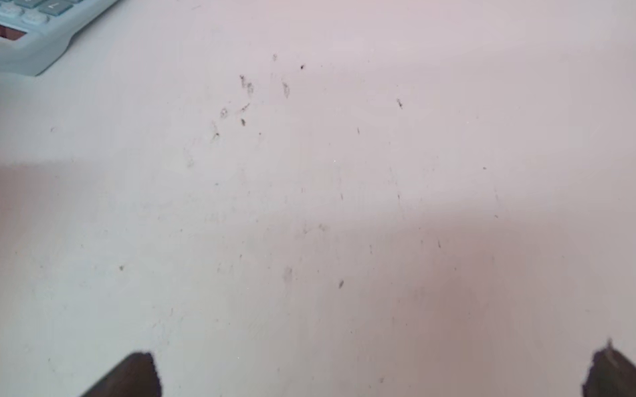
### Identify the one closer to the camera: the point at (26, 56) or the point at (533, 321).
the point at (533, 321)

### how far away is the point at (114, 19) from the camera in this shot
approx. 33.8cm

### closer to camera: the point at (237, 391) or the point at (288, 4)?
the point at (237, 391)

### What is the range offset of the point at (489, 228) behind the point at (574, 369)?
approx. 3.4cm

